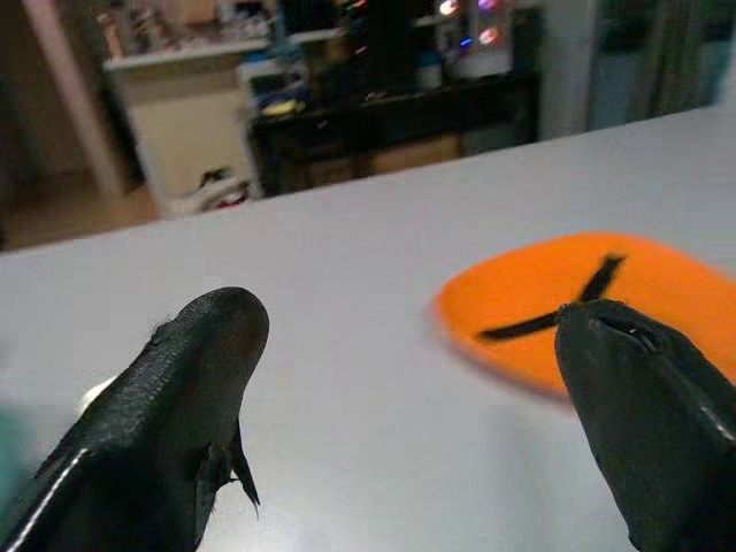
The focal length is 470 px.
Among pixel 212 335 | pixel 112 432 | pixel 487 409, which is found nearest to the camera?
pixel 112 432

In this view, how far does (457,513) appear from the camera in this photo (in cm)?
22.6

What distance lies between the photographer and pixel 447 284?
390 millimetres

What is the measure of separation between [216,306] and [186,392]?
0.022m

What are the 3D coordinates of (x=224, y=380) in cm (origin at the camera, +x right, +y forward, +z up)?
(-2.5, 7.9, -1.7)

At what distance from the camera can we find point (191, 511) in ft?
0.222

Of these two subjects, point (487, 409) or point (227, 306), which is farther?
point (487, 409)

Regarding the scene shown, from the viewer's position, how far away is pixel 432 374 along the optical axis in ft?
1.040

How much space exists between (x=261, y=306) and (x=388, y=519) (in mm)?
174

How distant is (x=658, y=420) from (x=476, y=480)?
192 mm

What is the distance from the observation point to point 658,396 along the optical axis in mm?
69

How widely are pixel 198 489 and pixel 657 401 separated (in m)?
0.070

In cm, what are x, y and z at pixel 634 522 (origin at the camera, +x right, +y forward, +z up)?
(4.3, 7.5, -4.0)

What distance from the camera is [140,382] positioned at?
65 millimetres

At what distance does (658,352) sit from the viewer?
0.234 ft

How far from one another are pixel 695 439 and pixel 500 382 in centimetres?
24.6

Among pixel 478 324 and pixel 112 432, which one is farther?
pixel 478 324

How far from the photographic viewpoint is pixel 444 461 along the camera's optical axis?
25.5 centimetres

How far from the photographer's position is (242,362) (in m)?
0.088

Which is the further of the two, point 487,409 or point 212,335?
point 487,409

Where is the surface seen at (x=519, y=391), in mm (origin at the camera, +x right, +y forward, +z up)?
(92, 291, -72)

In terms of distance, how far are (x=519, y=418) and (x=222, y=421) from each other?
0.232m

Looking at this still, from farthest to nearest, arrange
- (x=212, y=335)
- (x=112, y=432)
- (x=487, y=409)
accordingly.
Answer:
1. (x=487, y=409)
2. (x=212, y=335)
3. (x=112, y=432)
